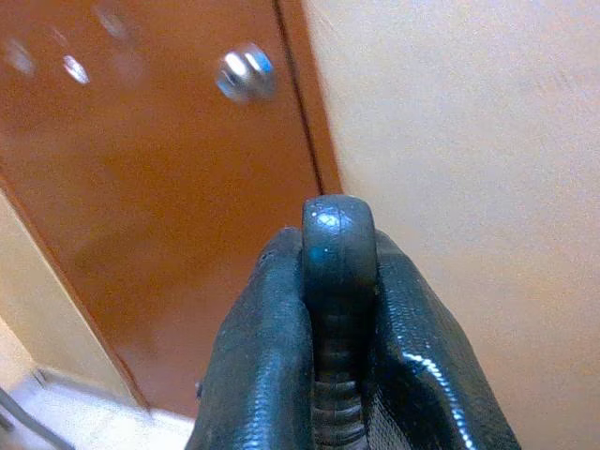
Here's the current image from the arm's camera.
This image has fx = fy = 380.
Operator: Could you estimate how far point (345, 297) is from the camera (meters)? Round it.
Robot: 0.07
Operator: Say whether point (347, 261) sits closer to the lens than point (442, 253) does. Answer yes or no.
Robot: Yes
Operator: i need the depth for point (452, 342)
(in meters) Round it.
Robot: 0.06
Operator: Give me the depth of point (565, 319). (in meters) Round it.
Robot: 0.48
